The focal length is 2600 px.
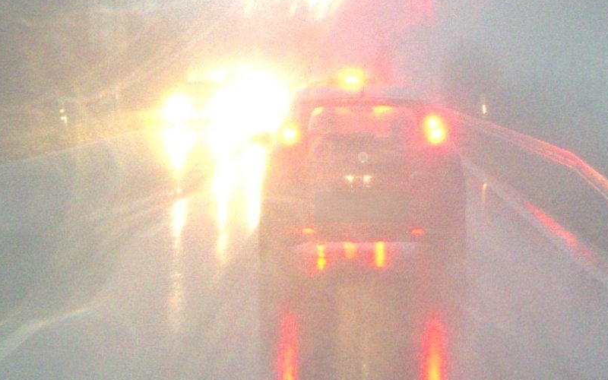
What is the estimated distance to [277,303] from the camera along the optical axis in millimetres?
19617

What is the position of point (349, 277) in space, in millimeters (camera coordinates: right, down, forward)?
(343, 653, 19590)

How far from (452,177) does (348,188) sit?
799 millimetres

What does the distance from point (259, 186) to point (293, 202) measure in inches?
11.3

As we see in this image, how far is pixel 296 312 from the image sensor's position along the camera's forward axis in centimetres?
1964

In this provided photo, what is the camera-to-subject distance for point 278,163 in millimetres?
19613

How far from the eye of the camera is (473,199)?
19785mm

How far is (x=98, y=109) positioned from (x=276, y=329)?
129 feet

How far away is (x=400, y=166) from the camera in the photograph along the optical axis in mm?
19622

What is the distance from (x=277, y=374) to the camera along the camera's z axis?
774 inches

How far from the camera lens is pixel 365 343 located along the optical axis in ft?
64.4

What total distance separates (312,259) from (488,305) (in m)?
1.37

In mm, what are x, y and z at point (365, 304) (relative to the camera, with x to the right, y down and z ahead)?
(462, 856, 19642)

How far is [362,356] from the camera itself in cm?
1971

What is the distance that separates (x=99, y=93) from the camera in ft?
193

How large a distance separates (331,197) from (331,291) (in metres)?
0.70

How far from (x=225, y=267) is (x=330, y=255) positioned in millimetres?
805

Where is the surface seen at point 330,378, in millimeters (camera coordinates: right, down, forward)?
(197, 1401, 19595)
